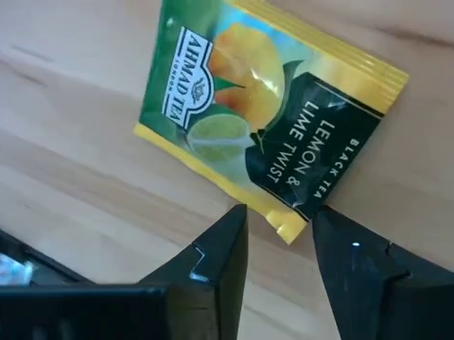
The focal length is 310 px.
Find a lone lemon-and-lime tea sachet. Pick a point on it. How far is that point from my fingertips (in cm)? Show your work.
Where the fingertips would meet: pixel (287, 222), depth ~ 10.9 cm
Lone lemon-and-lime tea sachet: pixel (269, 119), depth ~ 9.4 cm
Ahead = object depth - fingertip depth = 9.4 - 10.9 = -1.5 cm
Right of the fingertips ~ -0.7 cm
Down from the fingertips ~ -3.4 cm
Straight-line distance = sqrt(ahead**2 + right**2 + down**2) = sqrt((-1.5)**2 + (-0.7)**2 + (-3.4)**2) = 3.8 cm
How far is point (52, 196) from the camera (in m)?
0.169
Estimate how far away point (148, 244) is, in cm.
14.9
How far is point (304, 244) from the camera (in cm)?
11.0
